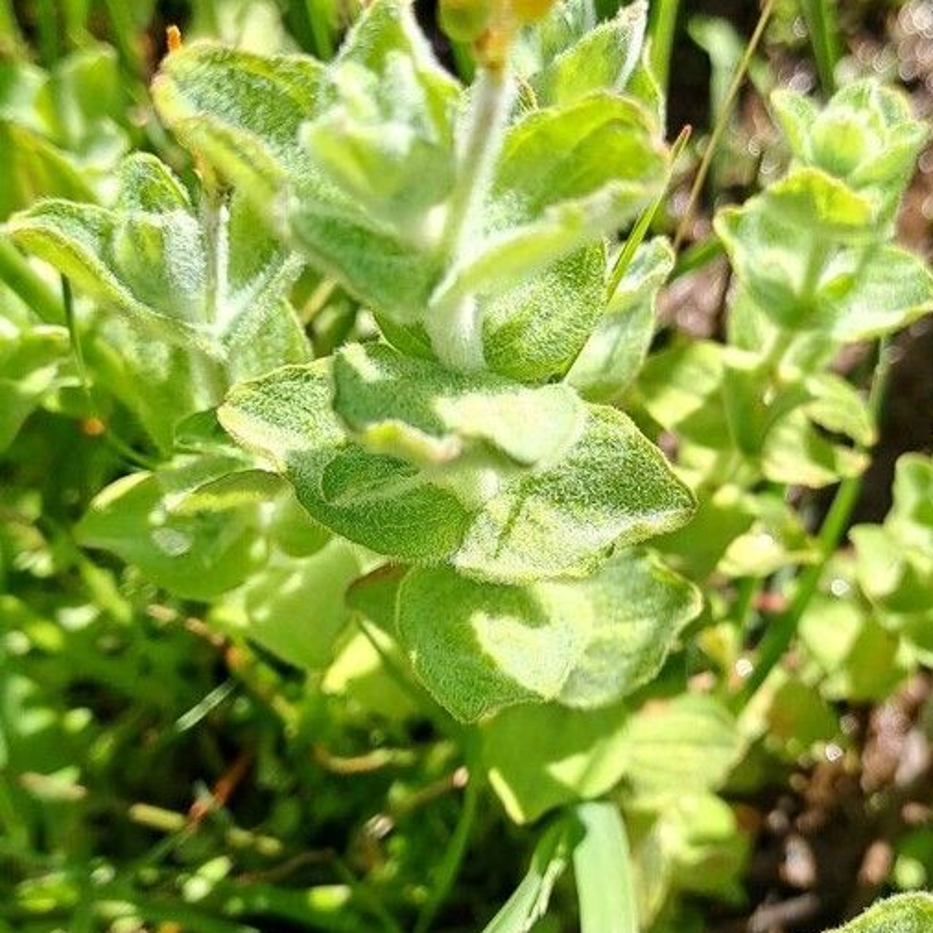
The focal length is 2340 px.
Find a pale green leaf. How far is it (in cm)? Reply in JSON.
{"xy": [554, 756], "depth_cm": 19.5}
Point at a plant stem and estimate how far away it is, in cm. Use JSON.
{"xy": [460, 222], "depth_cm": 14.9}
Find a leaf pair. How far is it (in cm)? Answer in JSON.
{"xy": [413, 183], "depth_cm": 14.6}
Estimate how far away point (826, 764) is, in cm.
23.5
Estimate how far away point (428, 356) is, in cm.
16.6
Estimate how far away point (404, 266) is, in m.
0.15
